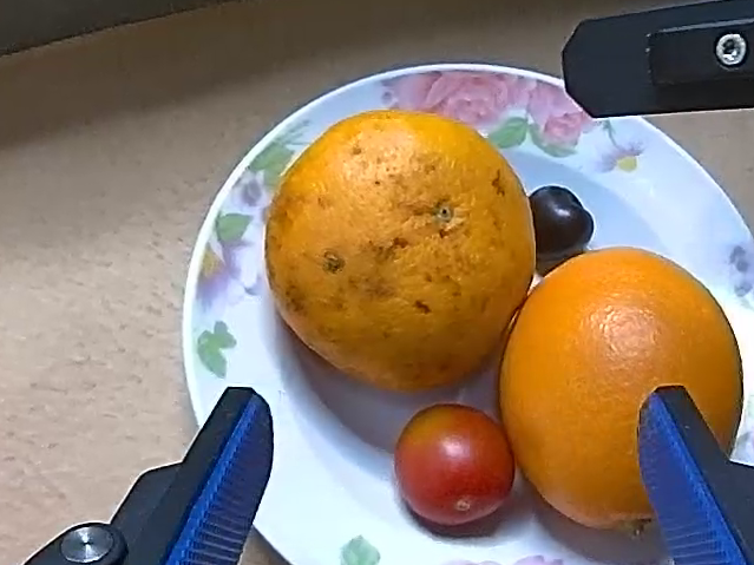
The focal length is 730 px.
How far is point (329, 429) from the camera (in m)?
0.19
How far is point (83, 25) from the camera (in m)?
0.23
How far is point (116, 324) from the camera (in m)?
0.20
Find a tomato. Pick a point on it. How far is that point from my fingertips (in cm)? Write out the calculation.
Where the fingertips would meet: at (454, 403), depth ≈ 13.1 cm
Tomato: at (456, 464), depth ≈ 17.6 cm
Ahead = object depth - fingertip depth = 17.6 - 13.1 = 4.5 cm
Right of the fingertips ≈ 0.0 cm
Down from the fingertips ≈ 2.8 cm
Distance = sqrt(ahead^2 + right^2 + down^2) = sqrt(4.5^2 + 0.0^2 + 2.8^2) = 5.3 cm
